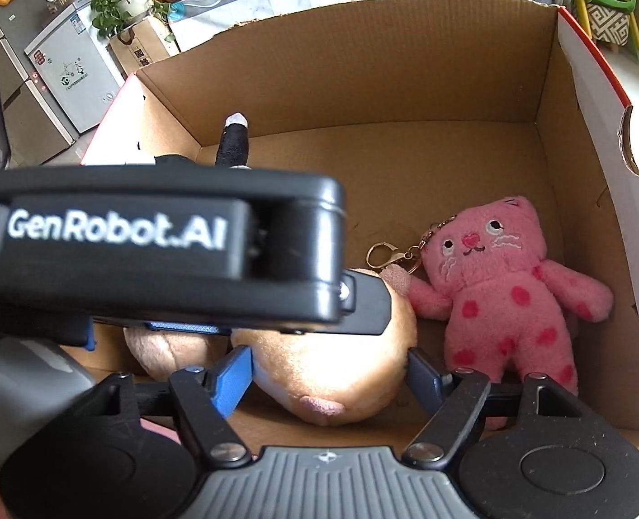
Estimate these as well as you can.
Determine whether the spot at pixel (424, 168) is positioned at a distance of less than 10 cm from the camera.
no
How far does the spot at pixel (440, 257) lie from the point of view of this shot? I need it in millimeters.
About 178 mm.
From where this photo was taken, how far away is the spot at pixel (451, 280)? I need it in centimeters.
Maybe 16.9 cm.
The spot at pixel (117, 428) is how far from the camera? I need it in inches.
Approximately 2.2 in.
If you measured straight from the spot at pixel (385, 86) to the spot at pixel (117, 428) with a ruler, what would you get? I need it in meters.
Straight line: 0.254 m.
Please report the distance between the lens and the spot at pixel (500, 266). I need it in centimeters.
Maybe 15.0 cm.
